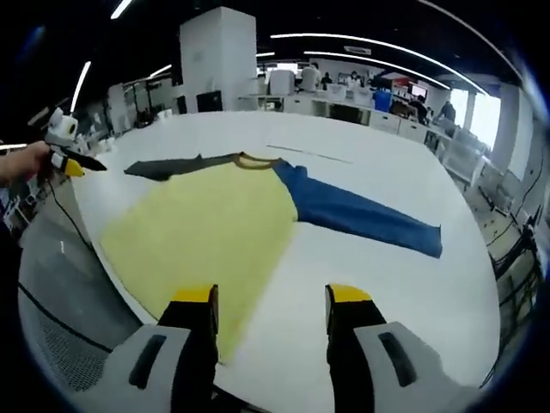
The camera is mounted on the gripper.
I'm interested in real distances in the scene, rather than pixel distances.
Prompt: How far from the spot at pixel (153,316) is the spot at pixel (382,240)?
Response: That's roughly 36.3cm.

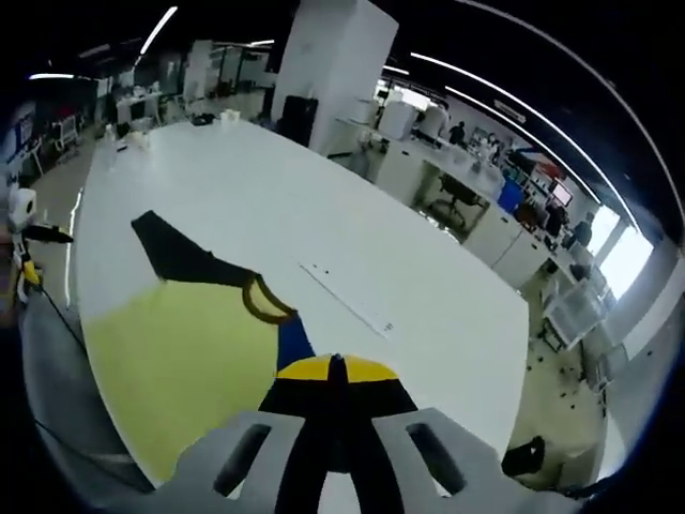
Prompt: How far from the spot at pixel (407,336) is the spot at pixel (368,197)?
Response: That's roughly 60.1cm.

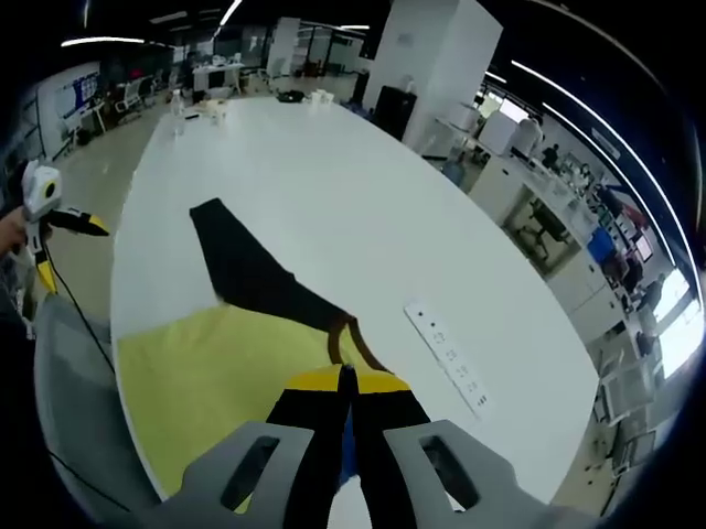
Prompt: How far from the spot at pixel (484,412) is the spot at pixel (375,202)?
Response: That's roughly 59.1cm.

